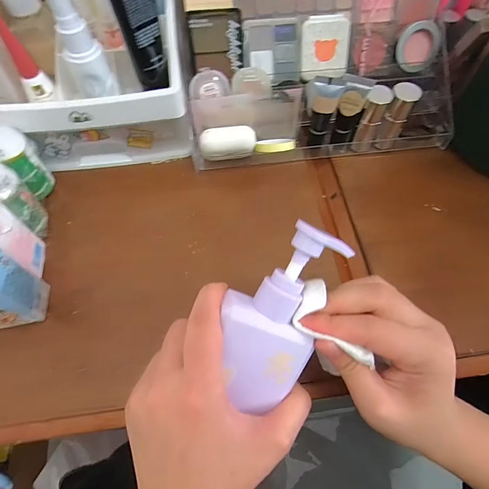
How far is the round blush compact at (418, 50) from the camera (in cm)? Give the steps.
Endpoints: (418, 21), (418, 72)
Actual size ~ 5.6 cm
Apparent size = 72 - 21 = 51 px
Focal length ~ 330 px
Distance = focal length * actual size / apparent size = 330 * 5.6 / 51 = 36.2 cm
